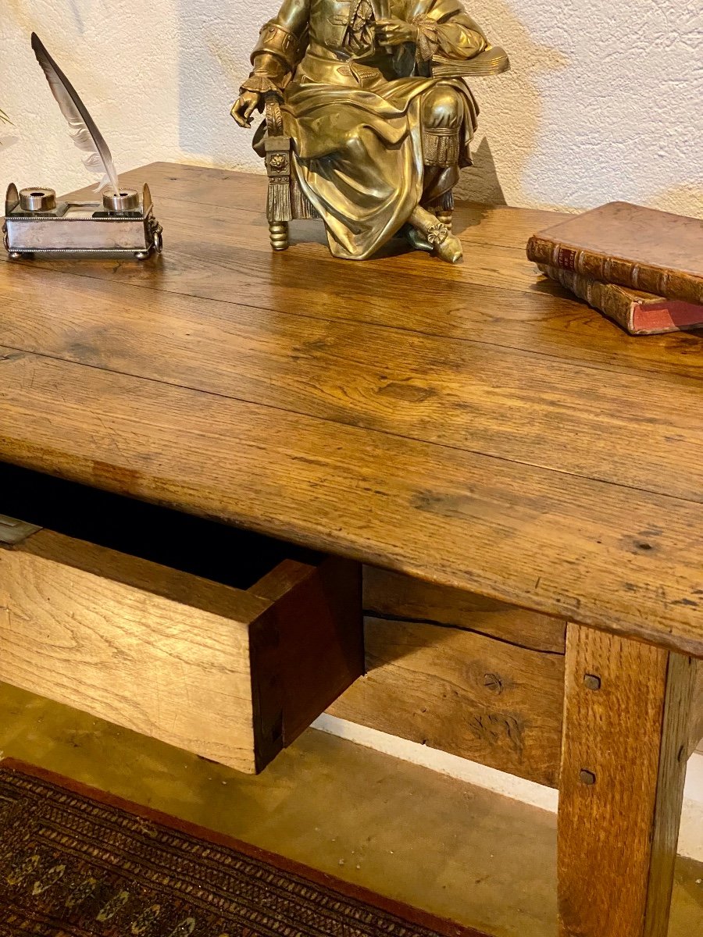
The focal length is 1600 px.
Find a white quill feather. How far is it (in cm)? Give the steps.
Location: (76, 119)
Endpoints: (32, 33), (116, 192)
Size in pixels = sqrt((116 - 32)**2 + (192 - 33)**2) = 180 px
True size ~ 26.4 cm
Depth = focal length * true size / size in pixels = 1600 * 26.4 / 180 = 234.7 cm
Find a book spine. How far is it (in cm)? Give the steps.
Location: (596, 295)
Endpoints: (540, 264), (633, 318)
Size in pixels = sqrt((633 - 540)**2 + (318 - 264)**2) = 108 px
True size ~ 13.4 cm
Depth = focal length * true size / size in pixels = 1600 * 13.4 / 108 = 198.5 cm
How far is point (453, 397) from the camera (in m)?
1.814
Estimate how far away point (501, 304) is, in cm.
206.2
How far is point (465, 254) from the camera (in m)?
2.252
